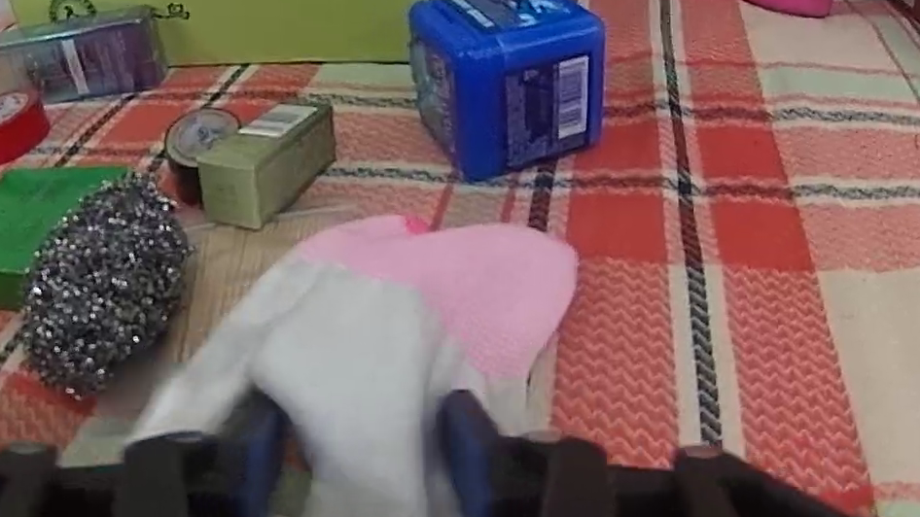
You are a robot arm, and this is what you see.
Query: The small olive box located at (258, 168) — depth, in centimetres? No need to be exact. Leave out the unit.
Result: 23
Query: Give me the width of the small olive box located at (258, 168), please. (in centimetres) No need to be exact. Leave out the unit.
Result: 3
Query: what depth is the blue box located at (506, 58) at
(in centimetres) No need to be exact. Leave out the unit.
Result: 23
